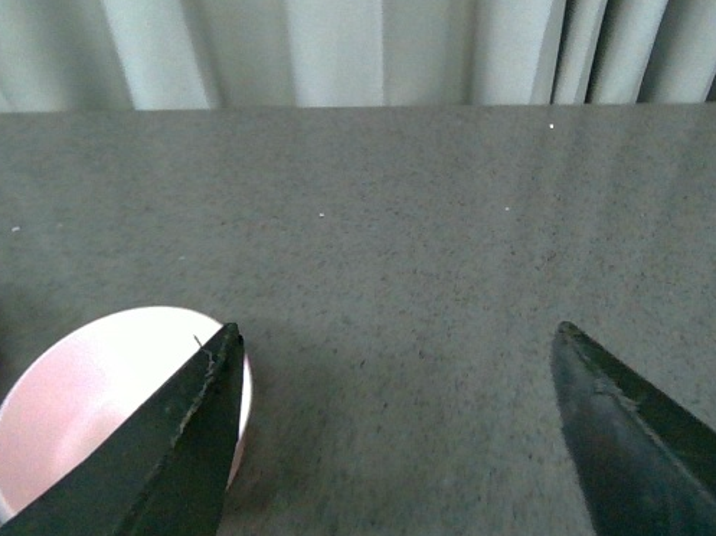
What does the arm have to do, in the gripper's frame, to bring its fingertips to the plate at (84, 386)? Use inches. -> 5.9 to the left / 6.4 down / 5.5 forward
